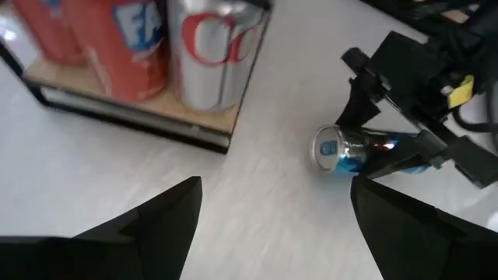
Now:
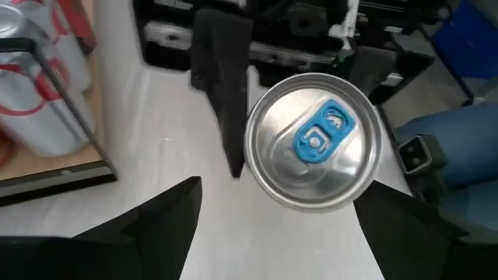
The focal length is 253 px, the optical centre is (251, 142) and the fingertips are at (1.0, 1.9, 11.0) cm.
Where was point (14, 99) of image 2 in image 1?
[205, 45]
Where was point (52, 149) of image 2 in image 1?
[195, 101]
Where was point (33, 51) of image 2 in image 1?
[264, 11]
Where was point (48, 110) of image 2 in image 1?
[220, 67]
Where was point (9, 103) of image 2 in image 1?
[199, 48]
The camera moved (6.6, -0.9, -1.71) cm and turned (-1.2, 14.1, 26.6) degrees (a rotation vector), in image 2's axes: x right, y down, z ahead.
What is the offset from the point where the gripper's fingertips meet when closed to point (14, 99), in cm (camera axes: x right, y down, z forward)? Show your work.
Match in image 1: (205, 45)
Lens distortion: small
Without the rotation = (205, 45) rotated by (1.2, -14.1, -26.6) degrees = (92, 78)
Parallax in x = 92 - 14 = 78 px
Pixels from centre = 92 - 251 = -159 px
Depth = (focal length * move right - pixels from centre * move ahead) / parallax = (253 * 6.6 - (-159) * (-1.71)) / 78 = (1669.8 - 271.89) / 78 = 1397.91 / 78 = 17.9 cm
Right of the camera ≈ -17.0 cm
Down from the camera ≈ -3.1 cm
From the fingertips = (right, down, depth) - fingertips = (-17.0, -3.1, 17.9) - (1.0, 1.9, 11.0) = (-18.0, -5.0, 6.9) cm
Between the fingers? no
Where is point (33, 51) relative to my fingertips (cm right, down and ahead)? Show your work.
Match in image 1: (264, 11)
Lens distortion: small
Without the rotation = (264, 11) rotated by (1.2, -14.1, -26.6) degrees = (137, 21)
Parallax in x = 137 - 33 = 104 px
Pixels from centre = 137 - 251 = -114 px
Depth = (focal length * move right - pixels from centre * move ahead) / parallax = (253 * 6.6 - (-114) * (-1.71)) / 104 = (1669.8 - 194.94) / 104 = 1474.86 / 104 = 14.2 cm
Right of the camera ≈ -12.4 cm
Down from the camera ≈ -5.2 cm
From the fingertips = (right, down, depth) - fingertips = (-12.4, -5.2, 14.2) - (1.0, 1.9, 11.0) = (-13.4, -7.1, 3.2) cm
Between the fingers? no
